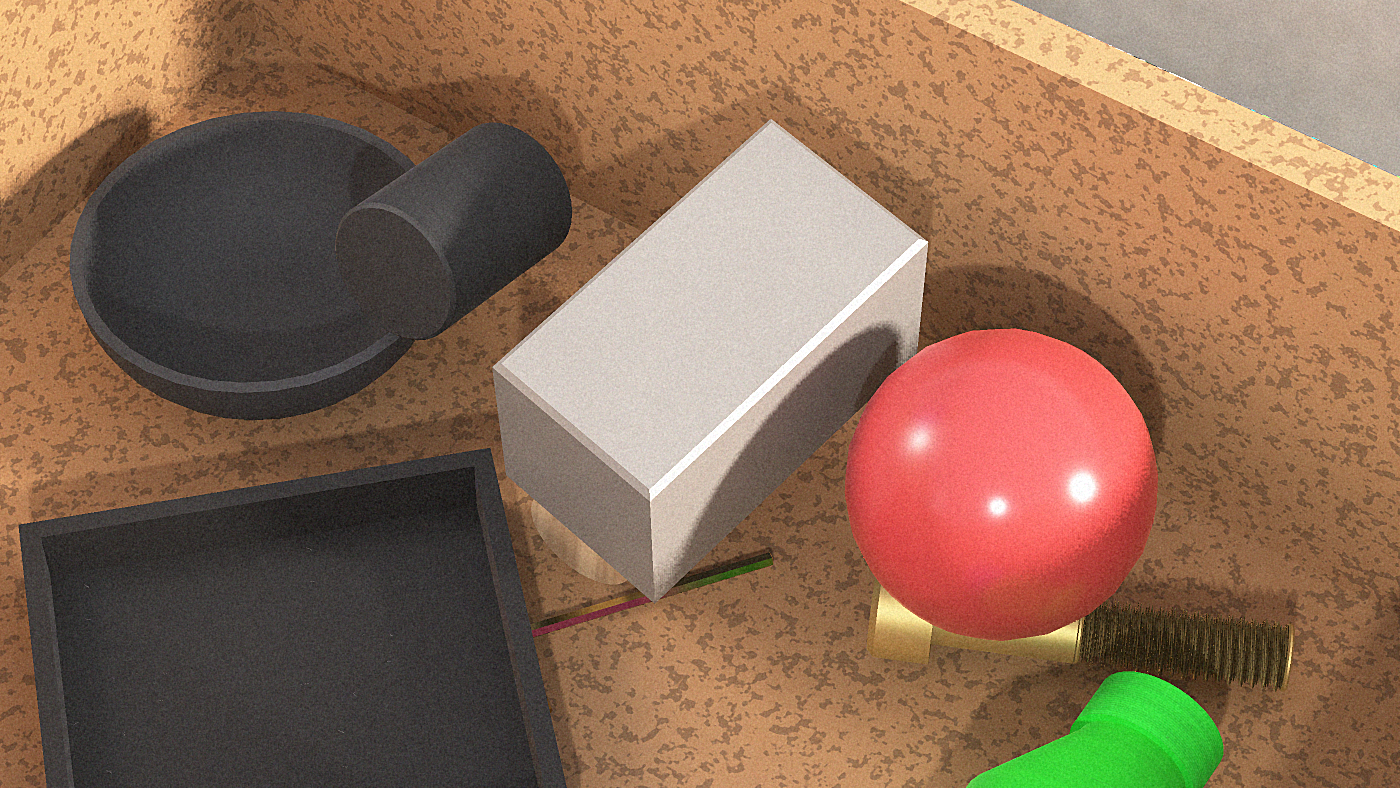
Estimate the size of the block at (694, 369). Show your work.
Real size ≈ 9.9 cm
Endpoints: (547, 510), (873, 200)
Size in pixels = sqrt((873 - 547)^2 + (510 - 200)^2) = 450 px
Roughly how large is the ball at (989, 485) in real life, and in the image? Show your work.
Real size ≈ 6.5 cm
Endpoints: (845, 485), (1157, 485)
Size in pixels = 1157 - 845 = 312 px
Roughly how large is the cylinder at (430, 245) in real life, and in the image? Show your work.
Real size ≈ 5.6 cm
Endpoints: (355, 299), (553, 160)
Size in pixels = sqrt((553 - 355)^2 + (299 - 160)^2) = 242 px
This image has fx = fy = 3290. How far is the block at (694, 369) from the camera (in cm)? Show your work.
Depth = focal length * real size / size in pixels = 3290 * 9.9 / 450 = 72.4 cm
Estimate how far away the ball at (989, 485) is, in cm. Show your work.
Depth = focal length * real size / size in pixels = 3290 * 6.5 / 312 = 68.5 cm
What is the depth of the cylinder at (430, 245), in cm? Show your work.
Depth = focal length * real size / size in pixels = 3290 * 5.6 / 242 = 76.1 cm
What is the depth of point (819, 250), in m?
0.706
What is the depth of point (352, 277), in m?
0.752
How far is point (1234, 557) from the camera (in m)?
0.763
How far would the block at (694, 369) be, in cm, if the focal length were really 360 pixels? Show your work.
Depth = focal length * real size / size in pixels = 360 * 9.9 / 450 = 7.9 cm
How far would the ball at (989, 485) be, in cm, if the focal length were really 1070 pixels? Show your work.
Depth = focal length * real size / size in pixels = 1070 * 6.5 / 312 = 22.3 cm
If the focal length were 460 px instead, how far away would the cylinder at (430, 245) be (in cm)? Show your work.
Depth = focal length * real size / size in pixels = 460 * 5.6 / 242 = 10.6 cm
